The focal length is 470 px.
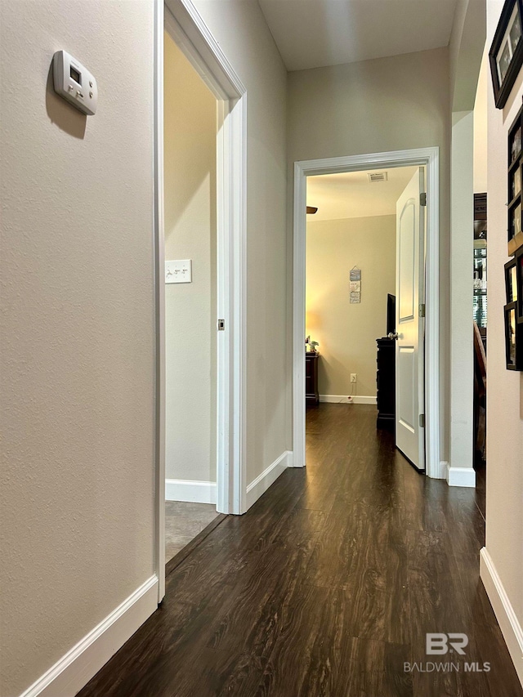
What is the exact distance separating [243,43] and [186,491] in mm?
2334

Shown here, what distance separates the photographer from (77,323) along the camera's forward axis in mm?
1091

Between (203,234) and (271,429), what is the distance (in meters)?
1.21

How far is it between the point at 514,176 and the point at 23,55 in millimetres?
1190

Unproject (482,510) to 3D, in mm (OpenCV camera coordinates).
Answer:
(1099, 804, 2314)

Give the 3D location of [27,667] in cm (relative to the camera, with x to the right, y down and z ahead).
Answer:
(-47, 64, 94)

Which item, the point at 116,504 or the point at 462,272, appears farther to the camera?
the point at 462,272

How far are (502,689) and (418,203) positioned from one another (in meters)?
2.69

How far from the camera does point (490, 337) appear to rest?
151cm

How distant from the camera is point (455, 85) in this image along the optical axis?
2615mm

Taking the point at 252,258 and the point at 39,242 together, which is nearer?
the point at 39,242

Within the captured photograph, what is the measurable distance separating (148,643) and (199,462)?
1255 millimetres

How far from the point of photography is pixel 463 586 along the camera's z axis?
157cm

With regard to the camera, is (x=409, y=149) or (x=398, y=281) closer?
(x=409, y=149)

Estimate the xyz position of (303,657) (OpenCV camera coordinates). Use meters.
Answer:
(0.11, 0.80, 1.21)

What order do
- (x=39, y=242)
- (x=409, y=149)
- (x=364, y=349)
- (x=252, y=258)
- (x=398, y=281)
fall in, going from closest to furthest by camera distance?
(x=39, y=242) < (x=252, y=258) < (x=409, y=149) < (x=398, y=281) < (x=364, y=349)

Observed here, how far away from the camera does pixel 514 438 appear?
4.12 feet

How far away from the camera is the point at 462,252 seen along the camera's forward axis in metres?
2.75

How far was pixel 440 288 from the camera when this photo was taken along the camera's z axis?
9.50 feet

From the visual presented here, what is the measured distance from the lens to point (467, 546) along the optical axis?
1.89 m

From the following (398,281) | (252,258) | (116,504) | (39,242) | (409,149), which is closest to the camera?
(39,242)

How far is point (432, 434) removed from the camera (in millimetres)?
2910

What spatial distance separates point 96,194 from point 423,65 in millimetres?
2719
